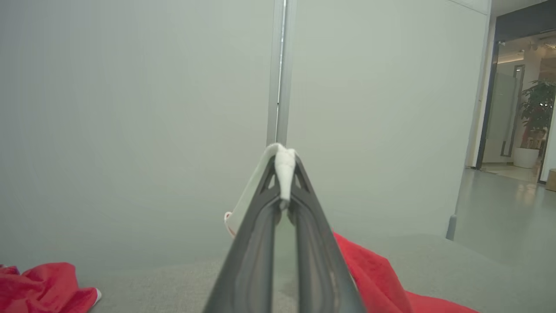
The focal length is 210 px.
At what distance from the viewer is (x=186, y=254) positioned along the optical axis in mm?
703

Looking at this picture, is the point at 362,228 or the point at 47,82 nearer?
the point at 47,82

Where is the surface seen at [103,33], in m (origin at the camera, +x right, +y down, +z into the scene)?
(-0.466, -0.312, 0.546)

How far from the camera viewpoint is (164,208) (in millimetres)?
661

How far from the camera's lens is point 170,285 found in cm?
34.8

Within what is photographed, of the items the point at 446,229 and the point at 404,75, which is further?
the point at 446,229

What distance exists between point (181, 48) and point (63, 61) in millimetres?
299

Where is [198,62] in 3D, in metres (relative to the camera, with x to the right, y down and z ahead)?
(-0.234, -0.260, 0.629)

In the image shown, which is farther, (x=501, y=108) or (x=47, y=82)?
(x=501, y=108)

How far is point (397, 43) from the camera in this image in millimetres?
816

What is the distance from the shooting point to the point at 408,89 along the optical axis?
86.6cm

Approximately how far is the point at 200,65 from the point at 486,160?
16.988ft

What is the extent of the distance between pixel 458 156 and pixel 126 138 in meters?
1.386

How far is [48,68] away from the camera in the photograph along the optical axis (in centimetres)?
51.9

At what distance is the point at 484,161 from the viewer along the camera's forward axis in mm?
3769

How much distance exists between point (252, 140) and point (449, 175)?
0.984 metres

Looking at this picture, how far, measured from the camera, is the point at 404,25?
81.0 cm

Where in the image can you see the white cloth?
(285,167)
